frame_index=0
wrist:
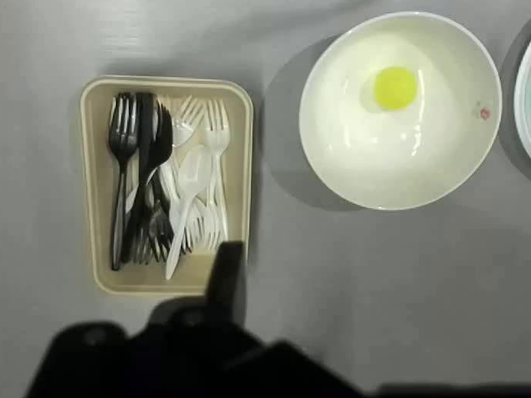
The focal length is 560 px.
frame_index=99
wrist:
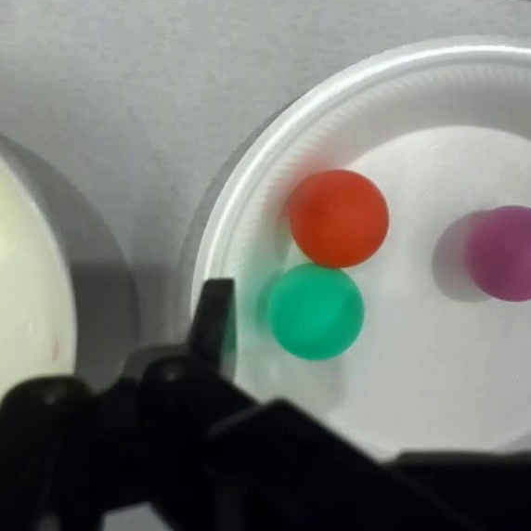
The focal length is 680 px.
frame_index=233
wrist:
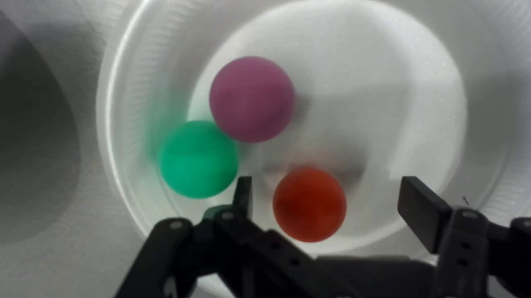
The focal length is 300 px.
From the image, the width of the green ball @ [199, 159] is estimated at 3.9 centimetres.
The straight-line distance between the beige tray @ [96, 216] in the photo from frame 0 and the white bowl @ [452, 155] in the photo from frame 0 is 34.6 centimetres.
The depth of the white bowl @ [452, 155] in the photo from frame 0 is 54.0 centimetres.
